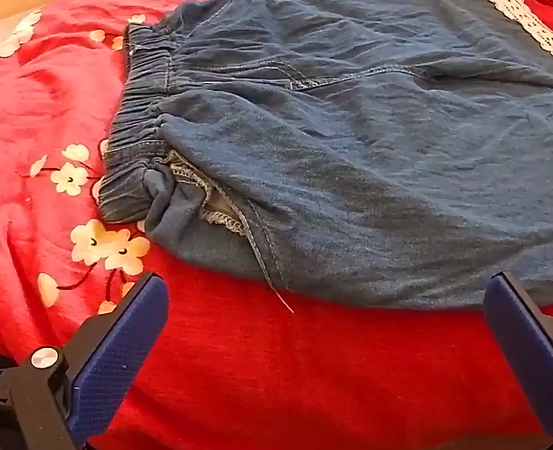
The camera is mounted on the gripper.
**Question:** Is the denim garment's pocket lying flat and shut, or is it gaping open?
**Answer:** The pocket is gaping open, showing its inner seam.

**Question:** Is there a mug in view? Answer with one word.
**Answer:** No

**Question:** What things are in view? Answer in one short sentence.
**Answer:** A blue denim garment with an elastic waistband, a red cloth with pale flowers, a bit of lacy white trim and two blue gripper fingers are in view.

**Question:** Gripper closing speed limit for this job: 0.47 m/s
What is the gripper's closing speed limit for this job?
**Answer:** 0.47 m/s

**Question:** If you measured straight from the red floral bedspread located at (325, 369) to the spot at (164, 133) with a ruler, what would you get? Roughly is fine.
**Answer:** About 15 centimeters.

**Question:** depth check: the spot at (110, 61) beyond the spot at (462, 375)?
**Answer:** Yes.

